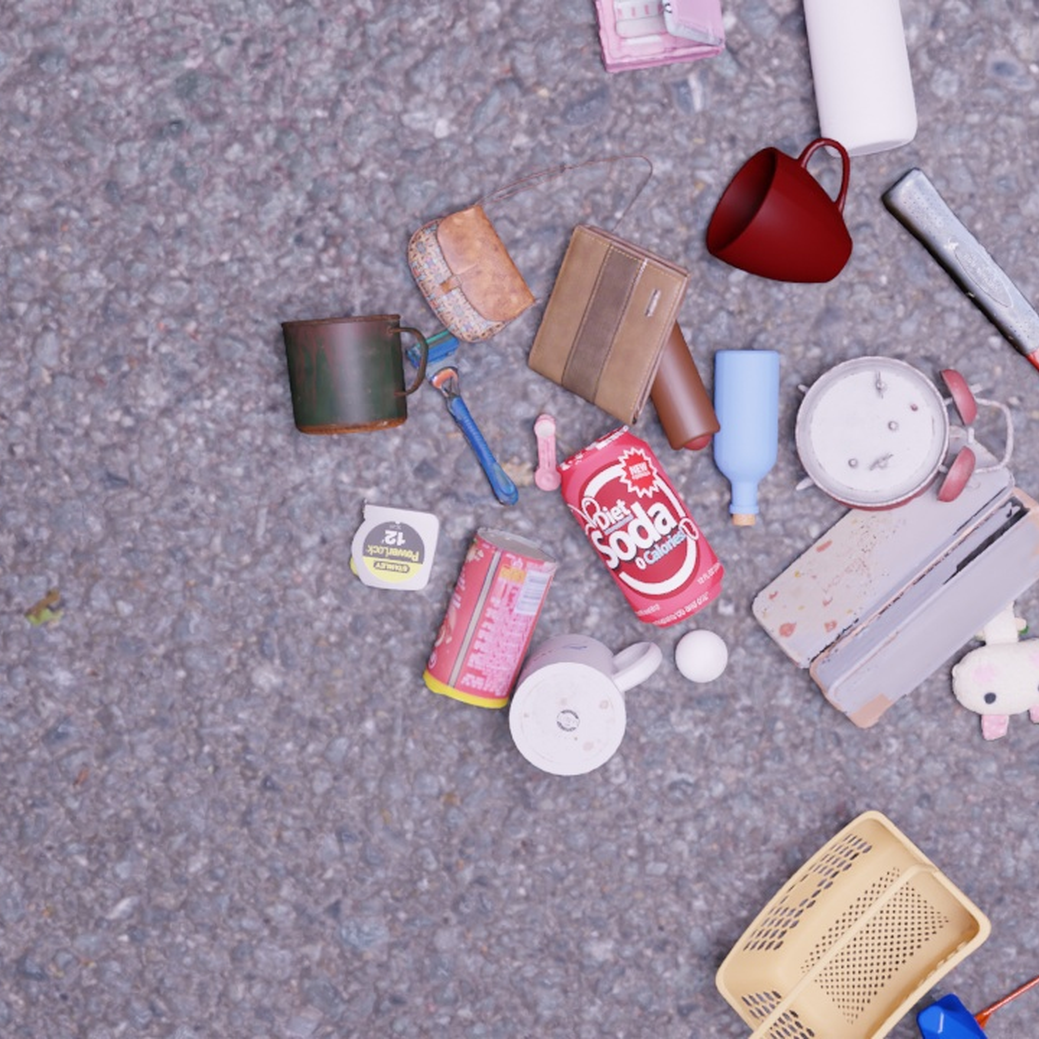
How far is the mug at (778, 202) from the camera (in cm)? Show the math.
Edges: (705, 239), (852, 240)
Physical size ≈ 10.6 cm
Size in pixels = √((852 − 705)² + (240 − 239)²) = 147 px
Focal length ≈ 1320 px
Depth = focal length × physical size / size in pixels = 1320 × 10.6 / 147 = 95.2 cm
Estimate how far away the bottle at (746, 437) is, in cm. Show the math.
Edges: (746, 350), (746, 524)
Physical size ≈ 13.1 cm
Size in pixels = 524 − 350 = 174 px
Depth = focal length × physical size / size in pixels = 1320 × 13.1 / 174 = 99.4 cm
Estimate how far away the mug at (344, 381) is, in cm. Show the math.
Edges: (288, 373), (424, 373)
Physical size ≈ 9.9 cm
Size in pixels = 424 − 288 = 136 px
Depth = focal length × physical size / size in pixels = 1320 × 9.9 / 136 = 96.1 cm
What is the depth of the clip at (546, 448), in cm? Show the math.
Edges: (546, 414), (547, 491)
Physical size ≈ 5.9 cm
Size in pixels = √((547 − 546)² + (491 − 414)²) = 77 px
Depth = focal length × physical size / size in pixels = 1320 × 5.9 / 77 = 101.1 cm
